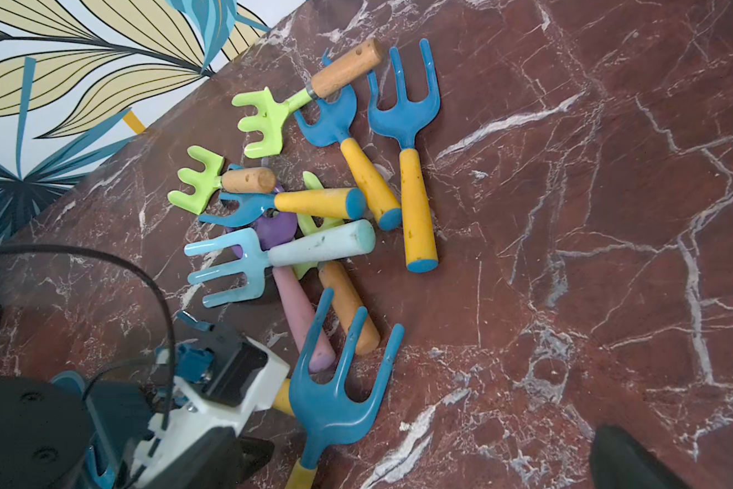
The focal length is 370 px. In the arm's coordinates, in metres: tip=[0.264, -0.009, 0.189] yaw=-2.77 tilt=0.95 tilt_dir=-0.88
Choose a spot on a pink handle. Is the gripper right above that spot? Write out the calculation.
Pink handle: pixel (294, 298)
Spot straight below the gripper: (522, 426)
Offset right in the picture ≈ -0.180 m
Offset up in the picture ≈ 0.091 m
Picture right, in the arm's axes = (cos(yaw), sin(yaw)) = (cos(-2.77), sin(-2.77)) = (-0.932, -0.363)
Picture up, in the arm's axes = (-sin(yaw), cos(yaw)) = (0.363, -0.932)
Move = offset right * picture right + offset up * picture up = -0.180 * (-0.932, -0.363) + 0.091 * (0.363, -0.932) = (0.201, -0.019) m
Goal = tip + move = (0.264, -0.009) + (0.201, -0.019) = (0.465, -0.028) m
Distance to move = sqrt(0.201^2 + (-0.019)^2) = 0.202 m
Lined up (within 0.02 m)? 0.202 >= 0.02, so no
